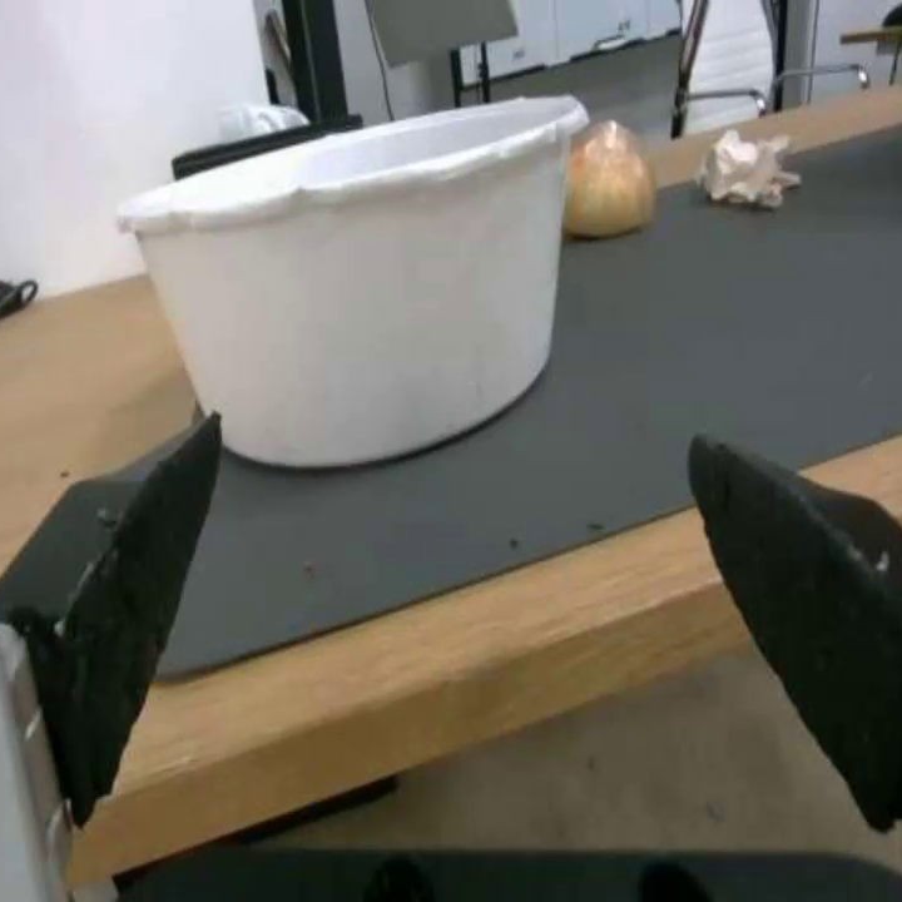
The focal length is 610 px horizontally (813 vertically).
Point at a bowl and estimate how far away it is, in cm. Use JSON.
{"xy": [368, 288], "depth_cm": 22.0}
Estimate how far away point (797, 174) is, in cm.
52.4
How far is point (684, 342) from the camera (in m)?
0.305
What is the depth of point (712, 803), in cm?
102.2
